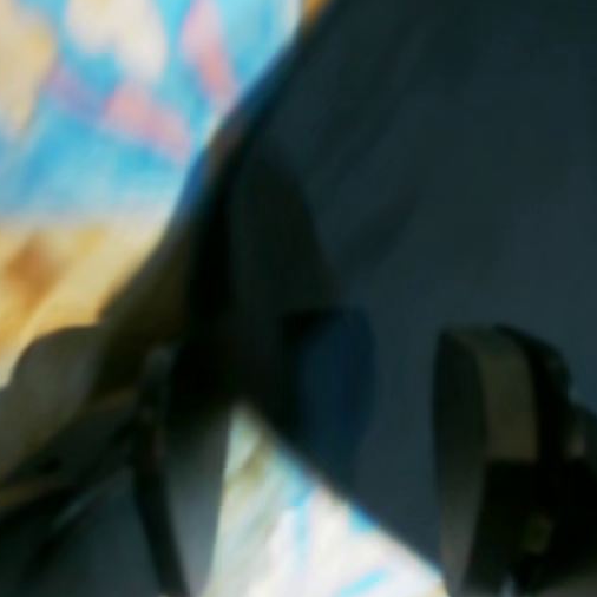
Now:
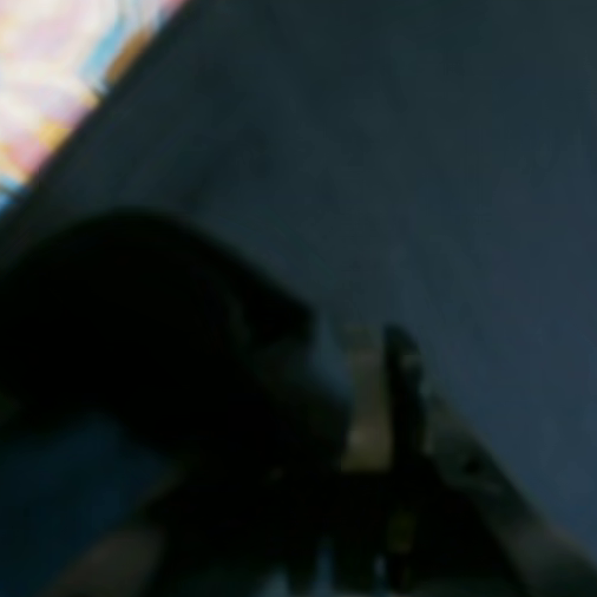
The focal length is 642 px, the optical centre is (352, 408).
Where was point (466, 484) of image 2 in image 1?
on the gripper
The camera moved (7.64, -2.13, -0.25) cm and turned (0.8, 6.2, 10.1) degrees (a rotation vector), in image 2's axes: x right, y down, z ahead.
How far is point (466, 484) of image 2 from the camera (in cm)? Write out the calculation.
In image 1: it moves with the camera, so can't triangulate
Estimated depth ≈ 8.6 cm
